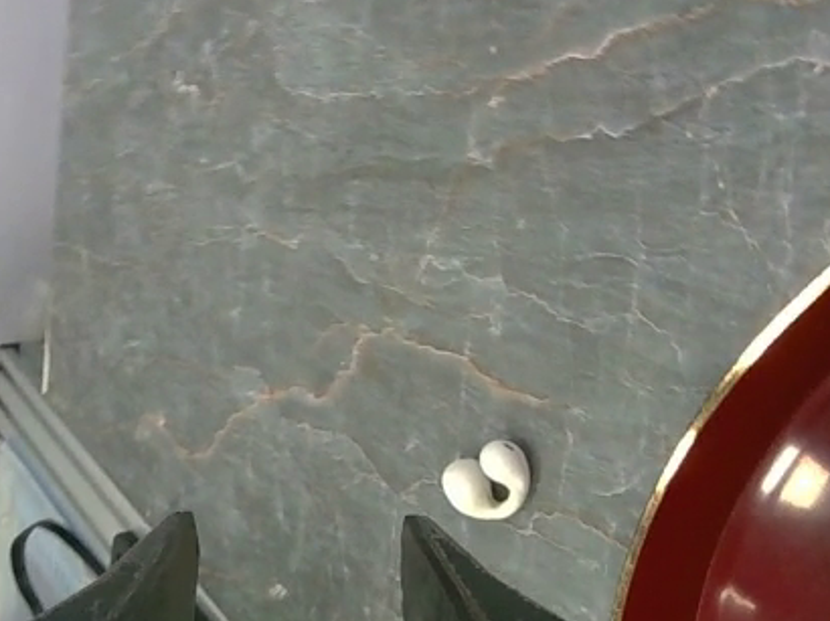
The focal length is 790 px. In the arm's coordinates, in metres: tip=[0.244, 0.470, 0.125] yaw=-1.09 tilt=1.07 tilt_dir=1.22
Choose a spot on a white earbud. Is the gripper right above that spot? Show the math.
White earbud: pixel (468, 480)
Where the gripper would land: (610, 453)
Error right in the image ≈ -0.041 m
Error up in the image ≈ -0.014 m
Image right, in the arm's axes = (cos(yaw), sin(yaw)) = (cos(-1.09), sin(-1.09)) = (0.462, -0.887)
Image up, in the arm's axes = (-sin(yaw), cos(yaw)) = (0.887, 0.462)
Move = error right × image right + error up × image up = -0.041 × (0.462, -0.887) + (-0.014) × (0.887, 0.462) = (-0.031, 0.030) m
Target = tip + move = (0.244, 0.470) + (-0.031, 0.030) = (0.213, 0.500) m
Length of the move = √((-0.031)² + 0.030²) = 0.043 m
Lined up (within 0.02 m)? 0.043 ≥ 0.02, so no
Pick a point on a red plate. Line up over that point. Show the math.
Red plate: pixel (752, 559)
Where the gripper would land: (610, 453)
Error right in the image ≈ 0.041 m
Error up in the image ≈ -0.019 m
Image right, in the arm's axes = (cos(yaw), sin(yaw)) = (cos(-1.09), sin(-1.09)) = (0.462, -0.887)
Image up, in the arm's axes = (-sin(yaw), cos(yaw)) = (0.887, 0.462)
Move = error right × image right + error up × image up = 0.041 × (0.462, -0.887) + (-0.019) × (0.887, 0.462) = (0.002, -0.045) m
Target = tip + move = (0.244, 0.470) + (0.002, -0.045) = (0.246, 0.425) m
Length of the move = √(0.002² + (-0.045)²) = 0.045 m
Lined up before the move (within 0.02 m)? 0.045 ≥ 0.02, so no
